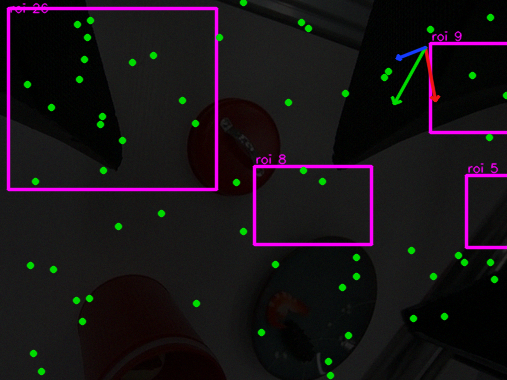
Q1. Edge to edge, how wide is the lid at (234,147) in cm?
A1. About 10.8cm.

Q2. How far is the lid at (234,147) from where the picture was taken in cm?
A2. That's 38.1cm.

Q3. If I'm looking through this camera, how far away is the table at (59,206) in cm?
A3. Roughly 34.1cm from the viewpoint.

